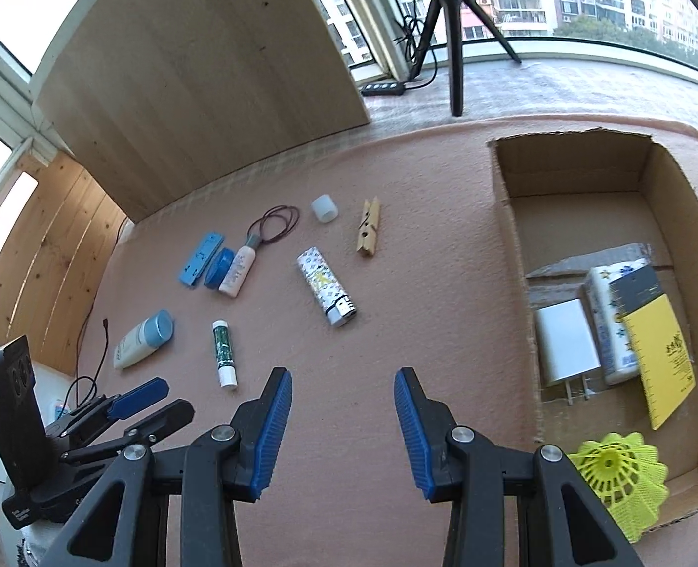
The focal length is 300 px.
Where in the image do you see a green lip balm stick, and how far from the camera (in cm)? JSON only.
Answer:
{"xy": [223, 353], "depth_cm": 24.5}

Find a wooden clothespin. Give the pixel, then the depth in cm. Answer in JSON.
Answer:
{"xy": [368, 226], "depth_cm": 24.7}

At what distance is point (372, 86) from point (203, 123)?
0.237m

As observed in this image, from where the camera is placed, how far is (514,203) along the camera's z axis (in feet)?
0.684

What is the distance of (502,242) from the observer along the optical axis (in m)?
0.207

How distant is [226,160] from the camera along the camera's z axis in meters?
0.395

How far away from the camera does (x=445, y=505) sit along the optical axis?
0.470 ft

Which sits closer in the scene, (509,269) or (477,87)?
(509,269)

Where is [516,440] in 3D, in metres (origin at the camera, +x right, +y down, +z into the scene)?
(0.101, 0.092, 0.145)

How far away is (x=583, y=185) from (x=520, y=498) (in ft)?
0.752

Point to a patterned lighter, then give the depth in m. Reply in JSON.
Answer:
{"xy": [326, 287], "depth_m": 0.236}

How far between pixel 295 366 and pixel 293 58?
320 millimetres

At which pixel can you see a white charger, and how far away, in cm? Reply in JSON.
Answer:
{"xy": [566, 347], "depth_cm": 13.5}

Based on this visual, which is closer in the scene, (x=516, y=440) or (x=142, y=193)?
(x=516, y=440)

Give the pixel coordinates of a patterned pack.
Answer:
[610,330]

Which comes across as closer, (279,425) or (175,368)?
(279,425)

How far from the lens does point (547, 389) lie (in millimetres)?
146

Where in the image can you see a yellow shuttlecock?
[620,481]

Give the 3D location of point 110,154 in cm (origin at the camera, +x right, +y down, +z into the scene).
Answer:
(-41.0, -23.3, 37.8)

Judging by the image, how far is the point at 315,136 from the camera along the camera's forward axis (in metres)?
0.357

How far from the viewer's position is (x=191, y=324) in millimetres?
300

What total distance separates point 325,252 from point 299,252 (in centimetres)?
2.8

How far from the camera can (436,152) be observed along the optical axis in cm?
27.2
